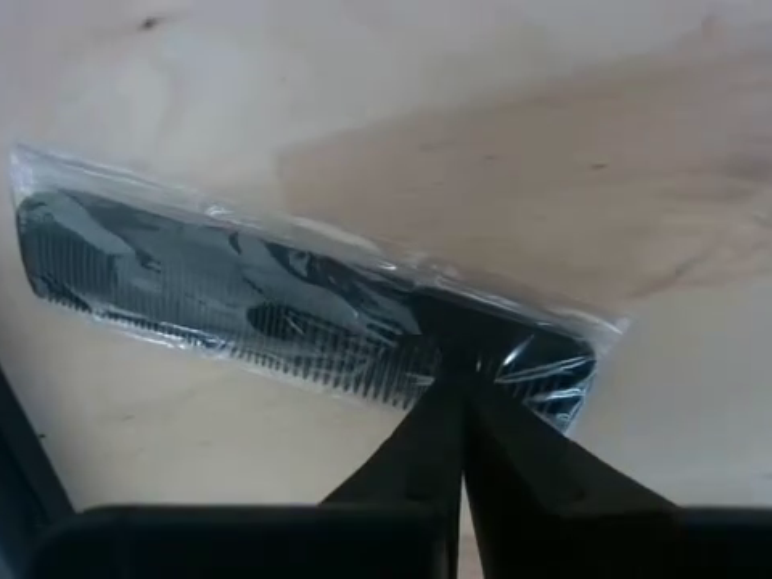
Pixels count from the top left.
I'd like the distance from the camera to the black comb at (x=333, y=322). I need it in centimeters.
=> 10
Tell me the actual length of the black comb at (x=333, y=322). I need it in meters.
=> 0.11
